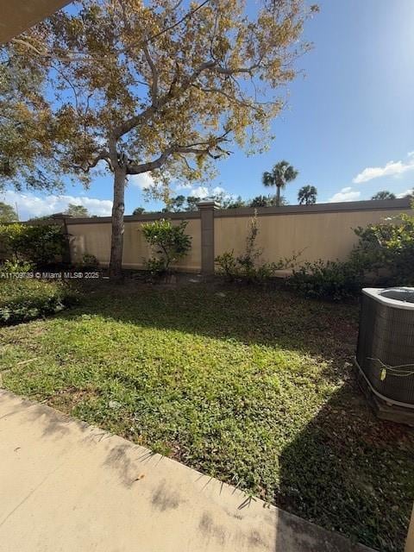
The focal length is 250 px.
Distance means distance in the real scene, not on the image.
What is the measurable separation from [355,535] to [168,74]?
8.42m

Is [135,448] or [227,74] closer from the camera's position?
[135,448]

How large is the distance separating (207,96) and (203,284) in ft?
16.9

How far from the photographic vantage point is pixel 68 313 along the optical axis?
473cm

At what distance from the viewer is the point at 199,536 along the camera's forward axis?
1.26m

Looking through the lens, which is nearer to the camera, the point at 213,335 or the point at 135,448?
the point at 135,448

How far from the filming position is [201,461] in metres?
1.68

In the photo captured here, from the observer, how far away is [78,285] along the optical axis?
6.86 metres

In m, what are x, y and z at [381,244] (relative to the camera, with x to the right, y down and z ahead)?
(3.17, -0.57, 4.55)

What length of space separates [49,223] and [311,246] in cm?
926

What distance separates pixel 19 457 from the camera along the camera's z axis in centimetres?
171

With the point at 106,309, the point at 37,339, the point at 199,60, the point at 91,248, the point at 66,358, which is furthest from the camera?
the point at 91,248

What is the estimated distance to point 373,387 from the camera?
210 centimetres

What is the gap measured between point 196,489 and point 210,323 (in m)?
2.77

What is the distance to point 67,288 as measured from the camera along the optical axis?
5.62 meters

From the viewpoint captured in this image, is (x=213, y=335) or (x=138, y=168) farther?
(x=138, y=168)

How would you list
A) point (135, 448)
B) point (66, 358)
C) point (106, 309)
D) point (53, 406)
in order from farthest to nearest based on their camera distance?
1. point (106, 309)
2. point (66, 358)
3. point (53, 406)
4. point (135, 448)

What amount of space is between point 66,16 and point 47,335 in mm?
6966

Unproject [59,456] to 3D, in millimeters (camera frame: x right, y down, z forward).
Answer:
(-1014, 1238, 1718)

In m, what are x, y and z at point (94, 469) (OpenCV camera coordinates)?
(-0.72, 1.25, 1.61)

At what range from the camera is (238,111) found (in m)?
7.02

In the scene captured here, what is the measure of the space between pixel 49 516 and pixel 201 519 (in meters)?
0.82

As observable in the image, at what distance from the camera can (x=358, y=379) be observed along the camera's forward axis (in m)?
2.53
